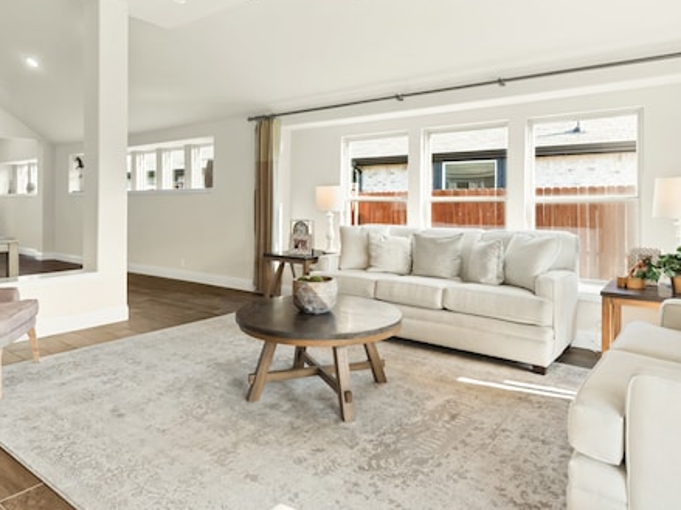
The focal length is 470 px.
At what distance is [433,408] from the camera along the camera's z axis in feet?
8.86

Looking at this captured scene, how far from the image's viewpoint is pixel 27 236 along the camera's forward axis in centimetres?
963

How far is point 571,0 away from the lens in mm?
3468

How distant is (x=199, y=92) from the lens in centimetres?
600

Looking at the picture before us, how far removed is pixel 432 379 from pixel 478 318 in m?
0.69

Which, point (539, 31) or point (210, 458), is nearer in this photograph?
point (210, 458)

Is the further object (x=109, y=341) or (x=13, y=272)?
(x=13, y=272)

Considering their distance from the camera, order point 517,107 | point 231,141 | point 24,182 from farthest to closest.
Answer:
point 24,182 → point 231,141 → point 517,107

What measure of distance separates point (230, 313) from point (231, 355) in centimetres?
146

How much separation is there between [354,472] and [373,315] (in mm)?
1001

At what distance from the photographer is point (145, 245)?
7740 millimetres

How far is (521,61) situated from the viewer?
4164mm

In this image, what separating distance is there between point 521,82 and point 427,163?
4.37ft

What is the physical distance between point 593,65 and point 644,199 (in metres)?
1.18

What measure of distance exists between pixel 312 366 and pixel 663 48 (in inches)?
139

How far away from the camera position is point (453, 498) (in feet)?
6.11

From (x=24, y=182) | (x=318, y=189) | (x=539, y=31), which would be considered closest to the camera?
(x=539, y=31)

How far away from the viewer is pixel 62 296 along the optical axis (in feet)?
13.3

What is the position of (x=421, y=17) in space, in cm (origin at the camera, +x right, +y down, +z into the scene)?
(69, -203, 398)

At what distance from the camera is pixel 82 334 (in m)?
4.04

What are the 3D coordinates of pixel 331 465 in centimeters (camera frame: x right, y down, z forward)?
(-4, 90, 206)

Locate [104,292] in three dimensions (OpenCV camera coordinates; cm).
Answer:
(-219, 34, 435)

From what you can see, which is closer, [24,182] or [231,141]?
[231,141]
